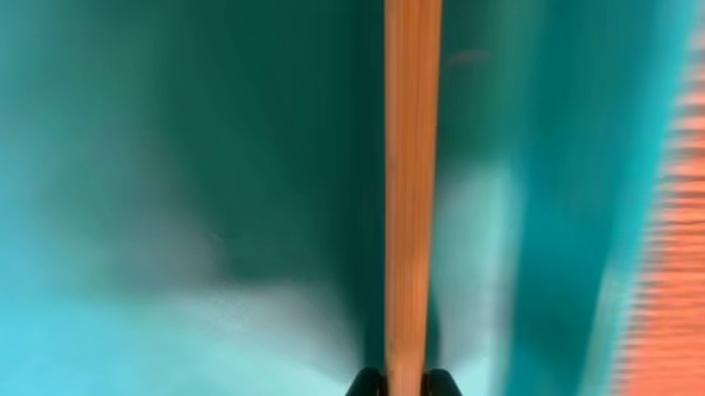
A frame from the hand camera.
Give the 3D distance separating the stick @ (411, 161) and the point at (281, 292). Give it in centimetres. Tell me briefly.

Around 3.3 cm, point to point.

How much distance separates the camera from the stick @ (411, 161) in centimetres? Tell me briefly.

7.9 cm from the camera.

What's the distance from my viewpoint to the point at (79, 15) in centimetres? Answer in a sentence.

That's 7.2 cm.

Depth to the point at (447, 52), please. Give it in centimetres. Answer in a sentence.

The depth is 7.3 cm.

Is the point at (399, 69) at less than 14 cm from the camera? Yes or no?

yes

